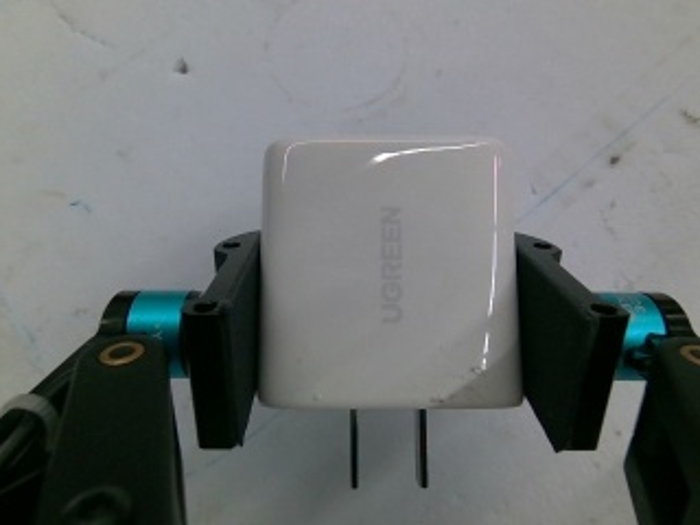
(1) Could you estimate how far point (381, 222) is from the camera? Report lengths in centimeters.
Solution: That's 9.1 cm.
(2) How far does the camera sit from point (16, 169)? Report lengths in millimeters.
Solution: Its depth is about 154 mm.
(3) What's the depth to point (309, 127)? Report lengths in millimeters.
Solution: Close to 159 mm.
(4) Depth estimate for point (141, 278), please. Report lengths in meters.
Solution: Depth: 0.146 m.
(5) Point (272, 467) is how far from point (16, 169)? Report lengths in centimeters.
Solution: The distance is about 12.7 cm.
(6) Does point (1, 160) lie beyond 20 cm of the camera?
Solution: no
